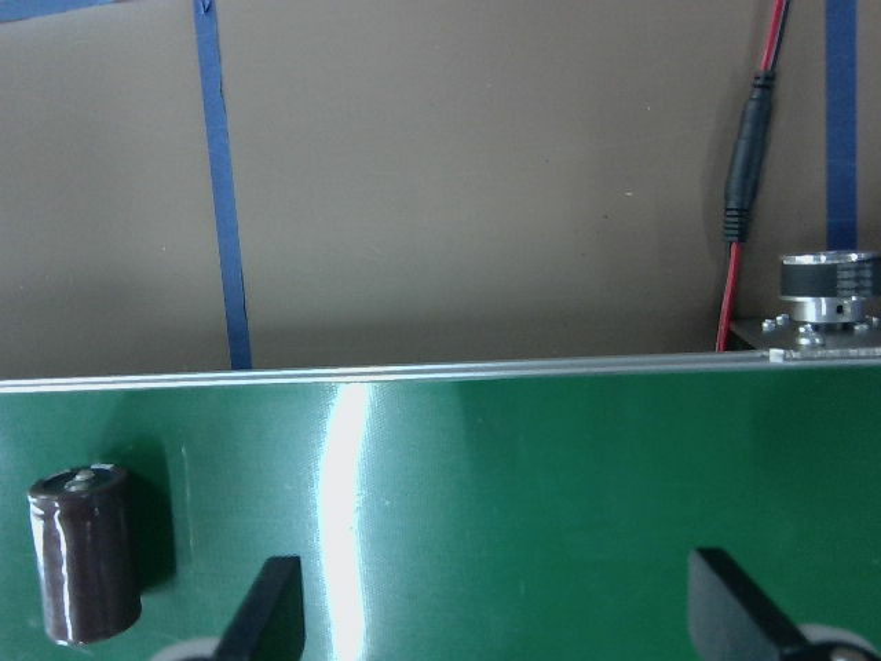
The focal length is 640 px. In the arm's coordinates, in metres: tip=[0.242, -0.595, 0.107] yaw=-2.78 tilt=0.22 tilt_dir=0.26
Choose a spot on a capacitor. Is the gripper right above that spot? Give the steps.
Capacitor: pixel (87, 555)
Where the gripper would land: (512, 506)
Offset right in the image: about -0.142 m
Offset up in the image: about -0.019 m
Image right, in the arm's axes = (cos(yaw), sin(yaw)) = (cos(-2.78), sin(-2.78)) = (-0.935, -0.354)
Image up, in the arm's axes = (-sin(yaw), cos(yaw)) = (0.354, -0.935)
Move = offset right * image right + offset up * image up = -0.142 * (-0.935, -0.354) + (-0.019) * (0.354, -0.935) = (0.126, 0.068) m
Target = tip + move = (0.242, -0.595) + (0.126, 0.068) = (0.368, -0.527) m
Distance to move = sqrt(0.126^2 + 0.068^2) = 0.143 m
Lined up (within 0.02 m)? 0.143 >= 0.02, so no
